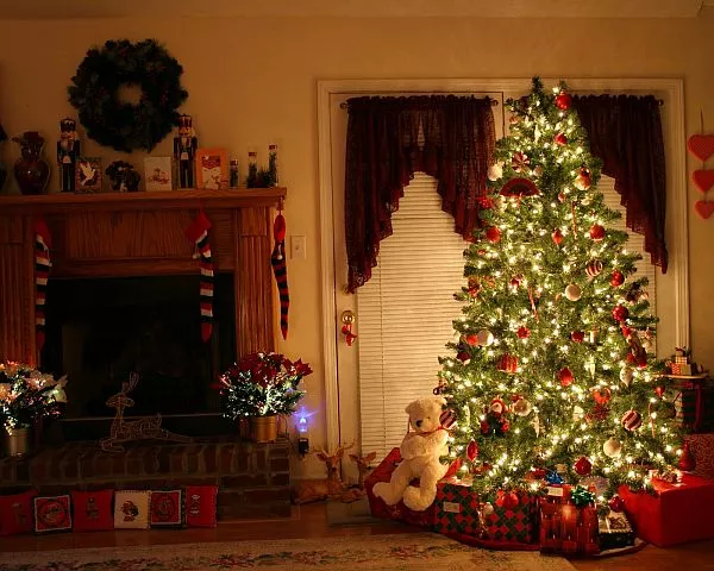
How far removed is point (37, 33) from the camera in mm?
4652

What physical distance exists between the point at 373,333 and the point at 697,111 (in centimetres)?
251

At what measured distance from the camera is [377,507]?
4043 mm

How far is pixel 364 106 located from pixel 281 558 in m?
2.65

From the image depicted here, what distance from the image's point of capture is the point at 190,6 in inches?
183

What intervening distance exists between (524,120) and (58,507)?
3.10m

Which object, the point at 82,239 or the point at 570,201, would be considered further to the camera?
the point at 82,239

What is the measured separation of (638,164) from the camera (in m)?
4.84

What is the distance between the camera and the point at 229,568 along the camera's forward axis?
3.43 metres

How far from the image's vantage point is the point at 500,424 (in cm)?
369

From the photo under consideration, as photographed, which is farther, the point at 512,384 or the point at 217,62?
the point at 217,62

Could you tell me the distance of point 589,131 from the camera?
189 inches

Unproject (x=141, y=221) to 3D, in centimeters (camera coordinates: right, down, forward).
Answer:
(-128, -38, 460)

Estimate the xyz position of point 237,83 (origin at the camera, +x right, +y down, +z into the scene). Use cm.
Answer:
(-73, -123, 473)

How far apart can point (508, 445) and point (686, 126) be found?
2.55 meters

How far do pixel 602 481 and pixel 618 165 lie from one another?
1.99m

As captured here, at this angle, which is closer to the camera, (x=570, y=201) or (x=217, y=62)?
(x=570, y=201)

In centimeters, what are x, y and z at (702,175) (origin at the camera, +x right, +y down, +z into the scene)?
(218, -69, 488)

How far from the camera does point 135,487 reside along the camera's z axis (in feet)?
13.7

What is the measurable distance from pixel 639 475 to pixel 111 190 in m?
3.30

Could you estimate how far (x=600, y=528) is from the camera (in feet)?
11.9
